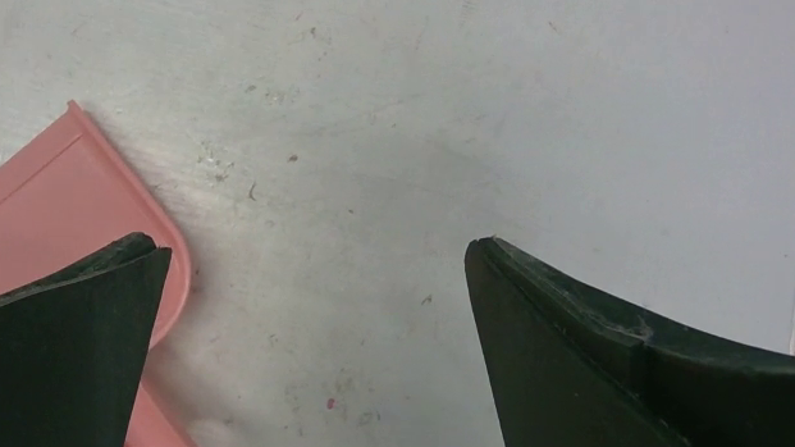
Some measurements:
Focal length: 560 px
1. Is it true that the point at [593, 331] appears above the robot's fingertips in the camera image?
No
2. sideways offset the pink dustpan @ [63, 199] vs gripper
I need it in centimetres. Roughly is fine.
Left: 13 centimetres
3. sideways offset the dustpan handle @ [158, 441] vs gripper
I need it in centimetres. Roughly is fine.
Left: 7 centimetres
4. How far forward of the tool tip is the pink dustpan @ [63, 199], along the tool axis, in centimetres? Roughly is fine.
Around 10 centimetres
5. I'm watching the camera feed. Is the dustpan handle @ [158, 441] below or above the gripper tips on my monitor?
Below
